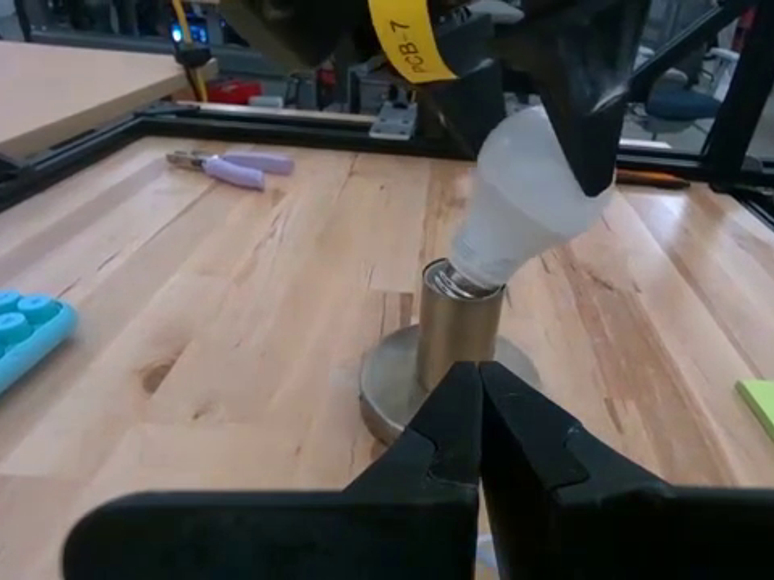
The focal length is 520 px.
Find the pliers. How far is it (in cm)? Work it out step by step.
Position in the image: (236, 168)
Edge pixels: (179, 167), (288, 172)
Span in pixels = sqrt((288 - 179)^2 + (172 - 167)^2) = 109 px
Real span ≈ 11.8 cm
Depth = focal length * real span / span in pixels = 520 * 11.8 / 109 = 56.3 cm
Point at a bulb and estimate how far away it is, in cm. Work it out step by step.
Position in the image: (531, 208)
Edge pixels: (477, 164), (549, 247)
Span in pixels = sqrt((549 - 477)^2 + (247 - 164)^2) = 110 px
Real span ≈ 4.5 cm
Depth = focal length * real span / span in pixels = 520 * 4.5 / 110 = 21.3 cm
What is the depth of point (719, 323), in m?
0.381
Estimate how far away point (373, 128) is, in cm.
67.1
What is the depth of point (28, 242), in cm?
40.1
